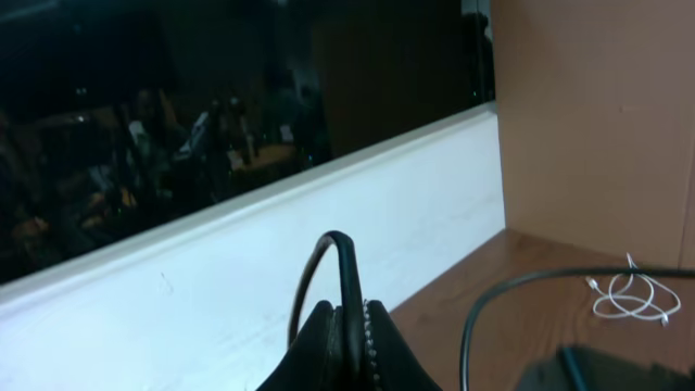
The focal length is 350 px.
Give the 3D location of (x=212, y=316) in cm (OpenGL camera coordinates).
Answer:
(-22.5, -19.7, -57.5)

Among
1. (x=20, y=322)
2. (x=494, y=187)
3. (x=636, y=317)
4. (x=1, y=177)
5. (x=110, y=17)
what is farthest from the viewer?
(x=494, y=187)

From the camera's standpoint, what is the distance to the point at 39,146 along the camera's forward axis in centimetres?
49.9

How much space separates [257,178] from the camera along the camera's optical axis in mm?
697

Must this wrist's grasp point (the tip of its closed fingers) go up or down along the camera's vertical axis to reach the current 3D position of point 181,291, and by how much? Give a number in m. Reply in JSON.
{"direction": "down", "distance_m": 0.113}

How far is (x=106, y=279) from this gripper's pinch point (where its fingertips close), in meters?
0.513

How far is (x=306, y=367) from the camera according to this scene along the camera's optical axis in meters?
0.063

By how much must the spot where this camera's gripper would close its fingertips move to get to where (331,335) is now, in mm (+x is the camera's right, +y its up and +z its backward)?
(-3, 3, 17)

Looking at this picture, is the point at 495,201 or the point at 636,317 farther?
the point at 495,201

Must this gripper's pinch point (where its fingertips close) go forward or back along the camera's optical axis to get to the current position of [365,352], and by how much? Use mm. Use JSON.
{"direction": "back", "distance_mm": 22}

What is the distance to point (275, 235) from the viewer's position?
2.032ft

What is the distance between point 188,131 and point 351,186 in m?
0.312

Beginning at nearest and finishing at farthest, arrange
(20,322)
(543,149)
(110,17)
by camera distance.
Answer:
(20,322) < (110,17) < (543,149)

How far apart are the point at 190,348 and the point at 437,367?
43.7cm

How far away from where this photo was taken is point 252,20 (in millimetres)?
645

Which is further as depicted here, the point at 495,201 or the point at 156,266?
the point at 495,201

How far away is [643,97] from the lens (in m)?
0.706

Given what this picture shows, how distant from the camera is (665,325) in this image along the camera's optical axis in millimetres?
651

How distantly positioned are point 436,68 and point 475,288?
0.577 meters

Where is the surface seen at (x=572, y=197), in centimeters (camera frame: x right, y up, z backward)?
(56.6, -0.3, -89.0)

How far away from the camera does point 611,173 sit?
80.0 centimetres

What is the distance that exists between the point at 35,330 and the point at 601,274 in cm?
104.8

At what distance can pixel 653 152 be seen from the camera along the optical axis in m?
0.727

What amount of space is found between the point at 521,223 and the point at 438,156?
39.4cm

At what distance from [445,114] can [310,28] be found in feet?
1.522

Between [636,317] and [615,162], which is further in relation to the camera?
[615,162]

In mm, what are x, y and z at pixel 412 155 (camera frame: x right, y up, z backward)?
(139, 90, -793)
